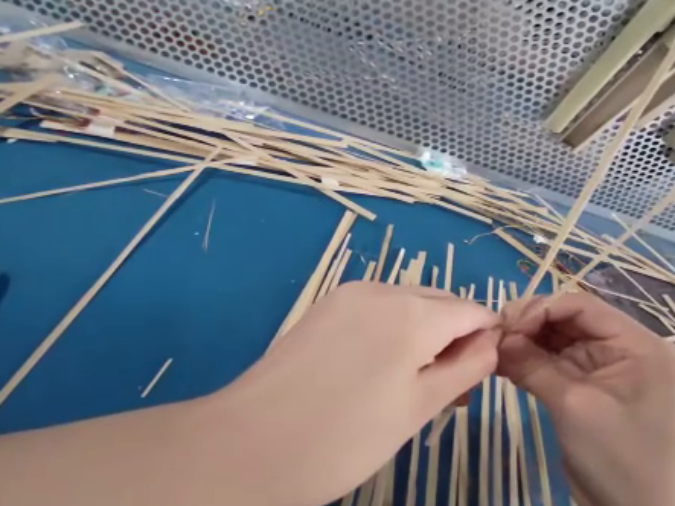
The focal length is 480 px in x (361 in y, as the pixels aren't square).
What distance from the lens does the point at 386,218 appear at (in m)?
0.423

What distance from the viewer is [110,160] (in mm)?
373

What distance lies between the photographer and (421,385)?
14.6 cm

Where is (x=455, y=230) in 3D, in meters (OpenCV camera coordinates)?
(0.114, -0.029, 0.442)

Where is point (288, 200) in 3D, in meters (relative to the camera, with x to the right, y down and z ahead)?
(-0.038, -0.059, 0.397)

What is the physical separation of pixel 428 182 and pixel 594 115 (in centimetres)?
19.3

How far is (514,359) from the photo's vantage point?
0.189 metres

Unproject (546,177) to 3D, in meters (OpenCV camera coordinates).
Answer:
(0.255, -0.122, 0.548)

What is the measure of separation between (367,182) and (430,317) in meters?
0.325

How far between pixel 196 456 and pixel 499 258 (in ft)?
1.185

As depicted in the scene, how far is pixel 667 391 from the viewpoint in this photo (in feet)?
0.536

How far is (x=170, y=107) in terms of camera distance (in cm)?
43.3

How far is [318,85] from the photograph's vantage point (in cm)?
49.2

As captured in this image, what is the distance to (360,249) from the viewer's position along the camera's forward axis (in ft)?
1.264

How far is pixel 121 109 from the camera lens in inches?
15.98
